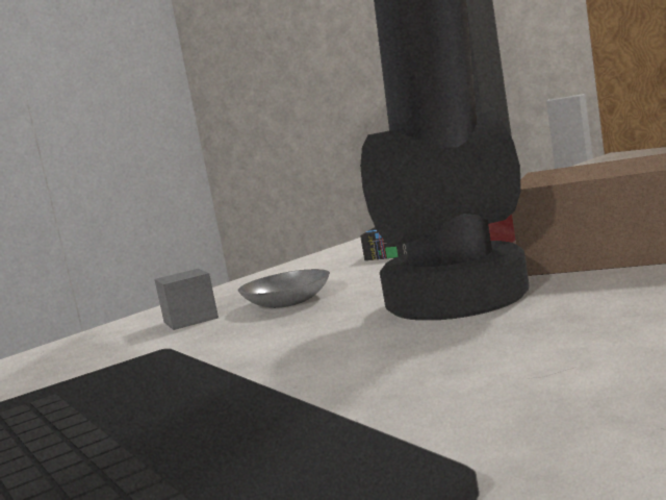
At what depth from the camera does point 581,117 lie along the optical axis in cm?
278.4

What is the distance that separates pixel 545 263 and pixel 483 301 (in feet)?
0.35

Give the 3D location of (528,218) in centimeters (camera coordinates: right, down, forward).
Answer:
(15.7, -2.5, 61.1)

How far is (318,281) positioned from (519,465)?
0.36 meters

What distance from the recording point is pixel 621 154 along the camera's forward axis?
139.0cm

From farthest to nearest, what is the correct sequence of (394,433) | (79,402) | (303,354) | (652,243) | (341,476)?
(652,243), (303,354), (79,402), (394,433), (341,476)

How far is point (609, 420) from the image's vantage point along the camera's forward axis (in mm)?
338

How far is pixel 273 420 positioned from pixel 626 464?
0.541 ft

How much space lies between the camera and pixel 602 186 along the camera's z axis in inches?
23.05

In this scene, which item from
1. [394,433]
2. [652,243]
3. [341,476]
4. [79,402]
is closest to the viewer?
[341,476]

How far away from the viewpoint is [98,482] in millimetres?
338

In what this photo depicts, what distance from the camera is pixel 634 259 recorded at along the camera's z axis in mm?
589

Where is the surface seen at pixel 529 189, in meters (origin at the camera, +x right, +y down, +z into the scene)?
(0.156, -0.048, 0.606)

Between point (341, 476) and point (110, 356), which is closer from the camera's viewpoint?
point (341, 476)

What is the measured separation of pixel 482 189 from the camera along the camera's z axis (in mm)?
540

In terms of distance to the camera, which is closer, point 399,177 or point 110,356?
point 399,177

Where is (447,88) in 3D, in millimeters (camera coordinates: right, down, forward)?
(79, -111, 524)

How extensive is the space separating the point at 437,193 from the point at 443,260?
0.174 feet

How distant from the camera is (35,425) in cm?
43.1

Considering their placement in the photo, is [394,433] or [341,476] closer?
[341,476]

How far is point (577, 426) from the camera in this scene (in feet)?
1.11

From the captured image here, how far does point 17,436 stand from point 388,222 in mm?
286

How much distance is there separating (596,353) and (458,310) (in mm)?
127
